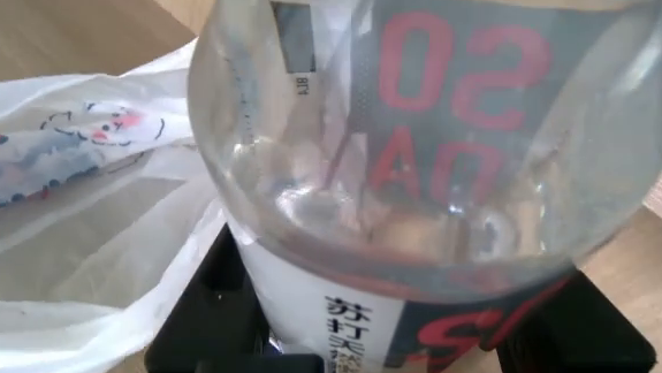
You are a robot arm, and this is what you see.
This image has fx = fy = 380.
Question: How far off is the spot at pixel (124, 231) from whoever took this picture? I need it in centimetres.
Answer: Estimated at 30.9 centimetres.

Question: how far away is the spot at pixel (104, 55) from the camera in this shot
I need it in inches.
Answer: 16.4 inches, roughly.

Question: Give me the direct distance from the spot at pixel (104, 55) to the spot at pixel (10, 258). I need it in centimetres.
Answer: I'd say 24.7 centimetres.

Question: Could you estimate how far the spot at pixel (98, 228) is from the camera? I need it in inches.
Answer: Maybe 11.9 inches.

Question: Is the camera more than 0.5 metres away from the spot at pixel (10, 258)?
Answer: No.

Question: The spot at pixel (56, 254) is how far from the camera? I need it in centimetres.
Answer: Close to 28.0 centimetres.

